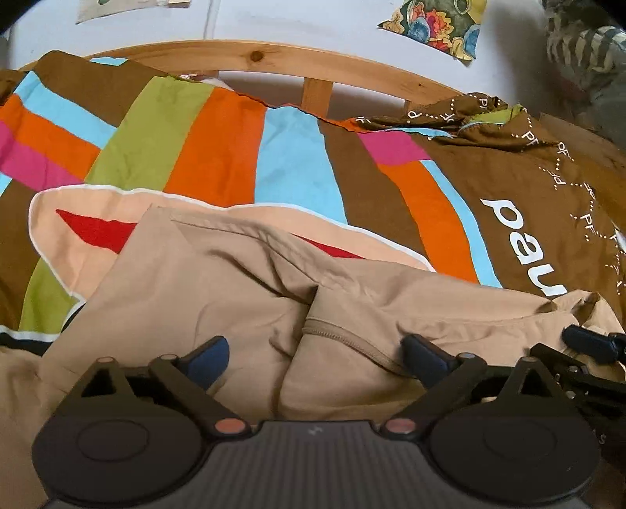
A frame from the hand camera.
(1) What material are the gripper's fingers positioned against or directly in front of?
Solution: The fingers are positioned at a piece of beige fabric.
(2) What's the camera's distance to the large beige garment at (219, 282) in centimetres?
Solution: 16.5
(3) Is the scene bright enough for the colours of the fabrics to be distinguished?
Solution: Yes, the scene is lit well enough for the fabric colours to be clearly distinguished.
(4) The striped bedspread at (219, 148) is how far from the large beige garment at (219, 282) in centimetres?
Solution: 19.9
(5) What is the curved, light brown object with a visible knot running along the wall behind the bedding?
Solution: A wooden bed rail
